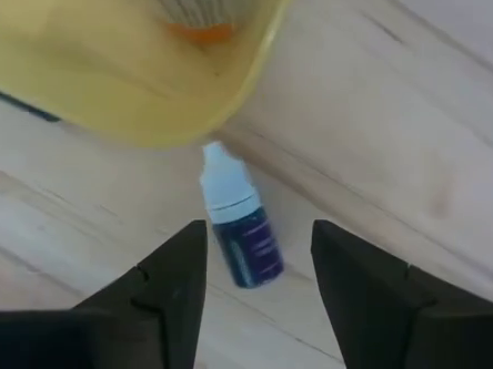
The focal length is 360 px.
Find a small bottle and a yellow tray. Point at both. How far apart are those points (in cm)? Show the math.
Small bottle: at (238, 214), depth ≈ 12.0 cm
Yellow tray: at (50, 32), depth ≈ 12.4 cm
Difference across the image ≈ 9.0 cm
Depth difference = 12.4 - 12.0 = 0.4 cm
Distance = √(difference across the image² + depth difference²) = √(9.0² + 0.4²) = 9.0 cm
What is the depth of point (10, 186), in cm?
13.2
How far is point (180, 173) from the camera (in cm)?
13.0
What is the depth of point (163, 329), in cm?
6.1
